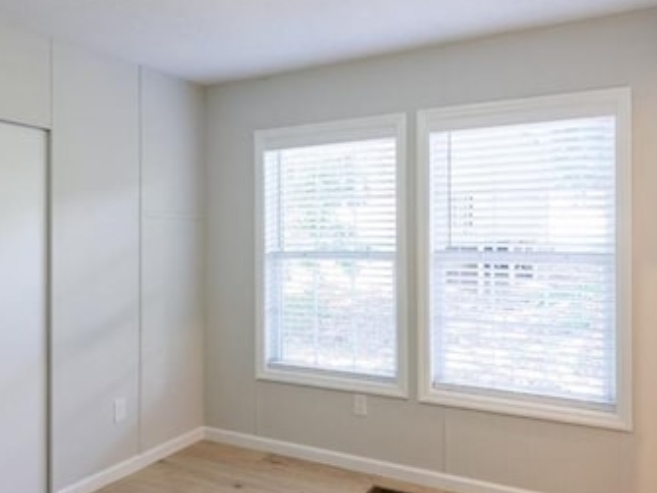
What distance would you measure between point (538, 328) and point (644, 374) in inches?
20.0

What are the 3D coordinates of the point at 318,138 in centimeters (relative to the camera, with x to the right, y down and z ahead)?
(-8, -71, 374)

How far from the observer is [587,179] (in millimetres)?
3101

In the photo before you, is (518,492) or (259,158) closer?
(518,492)

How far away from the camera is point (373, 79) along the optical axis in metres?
3.57

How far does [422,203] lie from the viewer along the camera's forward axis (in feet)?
11.3

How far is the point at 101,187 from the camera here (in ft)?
10.9

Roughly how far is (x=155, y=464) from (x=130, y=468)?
0.63 feet

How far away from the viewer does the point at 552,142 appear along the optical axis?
3160 millimetres

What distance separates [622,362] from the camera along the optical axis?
3.02 m

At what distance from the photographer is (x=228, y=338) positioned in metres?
4.10

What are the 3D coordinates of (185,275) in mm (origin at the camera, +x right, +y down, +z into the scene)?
(-1021, 206, 3987)

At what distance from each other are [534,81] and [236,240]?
2130mm

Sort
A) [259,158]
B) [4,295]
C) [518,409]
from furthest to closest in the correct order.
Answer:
[259,158] → [518,409] → [4,295]

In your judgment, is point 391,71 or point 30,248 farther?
point 391,71

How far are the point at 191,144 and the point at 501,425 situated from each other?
2.67 metres

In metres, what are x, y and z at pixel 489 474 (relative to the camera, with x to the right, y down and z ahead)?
(0.88, 1.26, 3.34)

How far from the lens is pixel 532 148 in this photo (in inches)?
126

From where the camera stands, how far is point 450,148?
3391mm

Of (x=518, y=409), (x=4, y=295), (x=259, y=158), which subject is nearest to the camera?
(x=4, y=295)

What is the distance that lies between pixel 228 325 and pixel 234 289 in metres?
0.26

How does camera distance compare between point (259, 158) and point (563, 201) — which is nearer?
point (563, 201)

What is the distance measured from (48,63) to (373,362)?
257 cm
